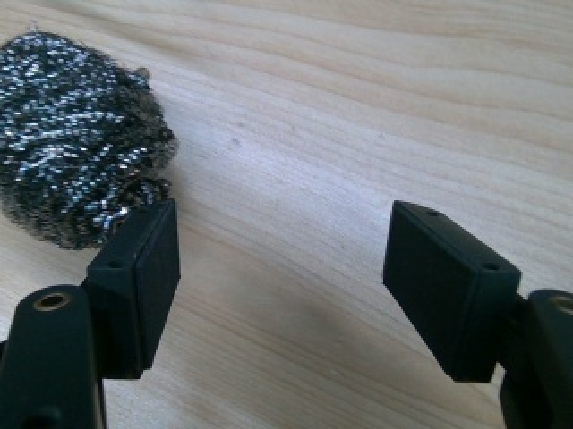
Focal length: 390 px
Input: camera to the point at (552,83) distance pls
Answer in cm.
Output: 16.4 centimetres.
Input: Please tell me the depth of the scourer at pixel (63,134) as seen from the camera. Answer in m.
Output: 0.090 metres.
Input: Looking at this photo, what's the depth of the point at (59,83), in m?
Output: 0.096 metres.
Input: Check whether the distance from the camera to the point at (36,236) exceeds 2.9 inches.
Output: Yep.
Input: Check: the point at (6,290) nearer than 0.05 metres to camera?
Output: Nope.
